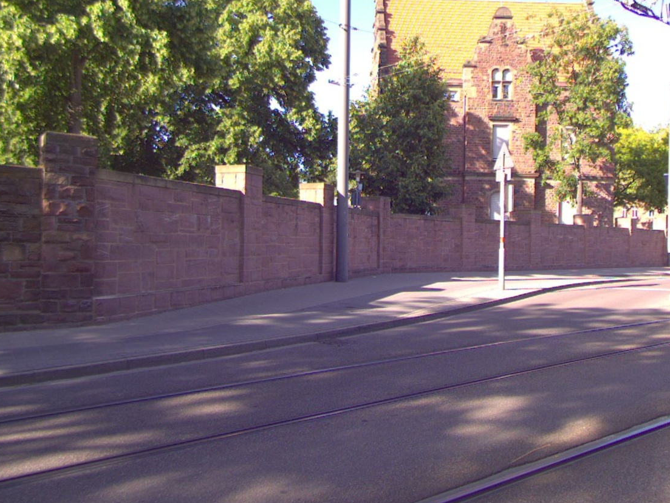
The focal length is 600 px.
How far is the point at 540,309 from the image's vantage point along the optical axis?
12348 millimetres

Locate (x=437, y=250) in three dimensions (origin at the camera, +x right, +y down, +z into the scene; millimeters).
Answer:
(4057, -28, 23500)

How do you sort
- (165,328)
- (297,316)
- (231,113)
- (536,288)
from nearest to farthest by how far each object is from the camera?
(165,328) < (297,316) < (536,288) < (231,113)

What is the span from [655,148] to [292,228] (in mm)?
54026

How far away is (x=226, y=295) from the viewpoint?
12179 mm

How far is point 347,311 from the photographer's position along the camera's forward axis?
10860 mm

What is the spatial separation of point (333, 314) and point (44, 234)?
470 cm

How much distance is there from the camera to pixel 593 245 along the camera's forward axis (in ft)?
102

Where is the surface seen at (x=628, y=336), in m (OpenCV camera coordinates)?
(4.64, 1.27, 9.36)

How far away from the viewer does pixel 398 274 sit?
19.1 meters

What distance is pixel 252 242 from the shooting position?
43.8ft

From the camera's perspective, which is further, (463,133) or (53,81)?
(463,133)

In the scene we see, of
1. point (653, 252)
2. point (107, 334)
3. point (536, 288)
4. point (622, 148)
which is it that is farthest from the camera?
point (622, 148)

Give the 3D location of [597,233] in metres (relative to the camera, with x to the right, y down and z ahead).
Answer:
(13.96, -0.94, 31.48)

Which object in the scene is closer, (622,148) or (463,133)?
(463,133)

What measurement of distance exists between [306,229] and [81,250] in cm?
760

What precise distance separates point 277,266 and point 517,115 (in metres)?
33.5

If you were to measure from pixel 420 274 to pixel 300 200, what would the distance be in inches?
230

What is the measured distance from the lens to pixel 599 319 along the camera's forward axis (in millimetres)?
11156

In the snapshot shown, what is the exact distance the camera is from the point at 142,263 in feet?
33.5

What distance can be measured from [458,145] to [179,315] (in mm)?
36823

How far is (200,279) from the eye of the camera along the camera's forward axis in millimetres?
11727

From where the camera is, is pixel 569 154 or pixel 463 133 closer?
pixel 569 154
